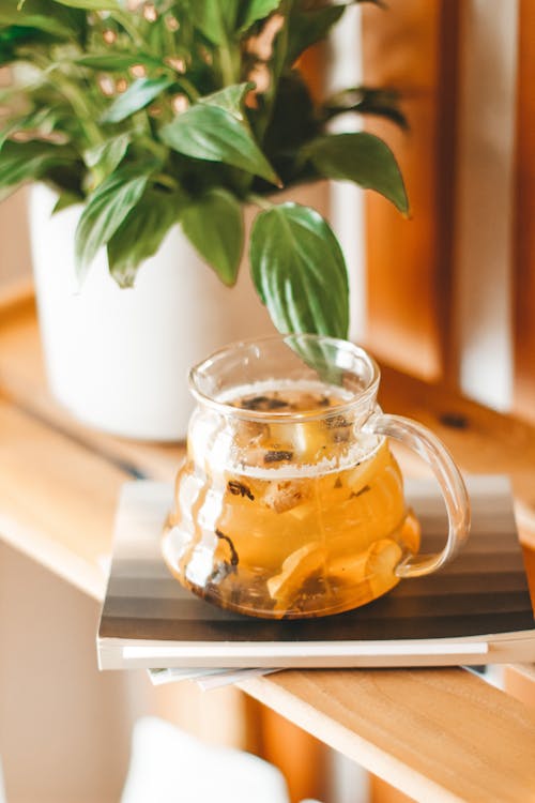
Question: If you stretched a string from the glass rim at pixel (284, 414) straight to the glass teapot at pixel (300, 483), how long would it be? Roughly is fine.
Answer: Approx. 3cm

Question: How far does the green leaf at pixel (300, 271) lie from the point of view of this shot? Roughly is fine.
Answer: Approx. 78cm

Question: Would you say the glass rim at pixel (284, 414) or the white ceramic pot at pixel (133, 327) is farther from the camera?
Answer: The white ceramic pot

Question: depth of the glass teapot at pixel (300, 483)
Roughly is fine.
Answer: Approx. 71cm

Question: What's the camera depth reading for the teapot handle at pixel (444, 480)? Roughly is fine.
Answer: Approx. 71cm

